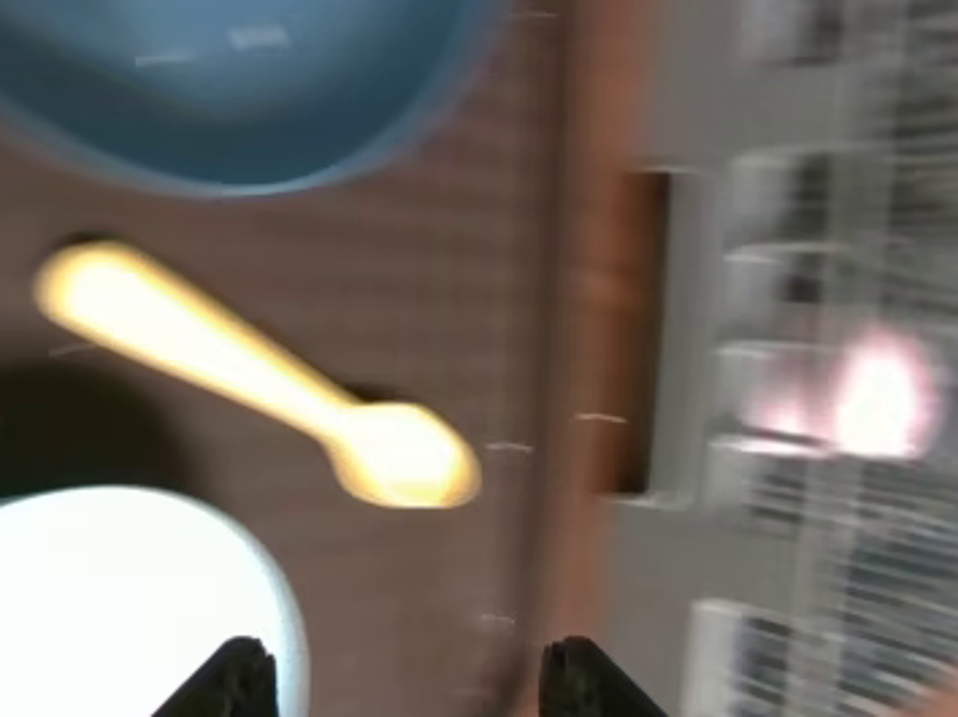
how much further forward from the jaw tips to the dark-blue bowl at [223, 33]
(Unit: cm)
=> 20.1 centimeters more.
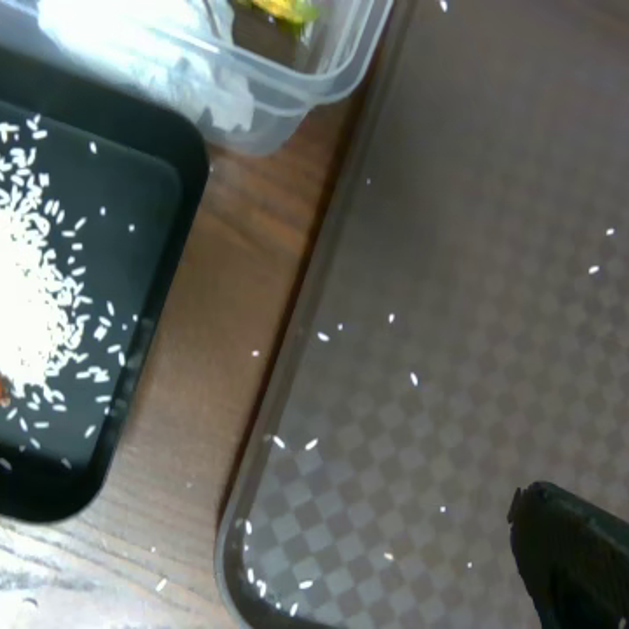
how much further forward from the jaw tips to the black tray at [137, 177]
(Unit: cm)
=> 21.7 centimeters more.
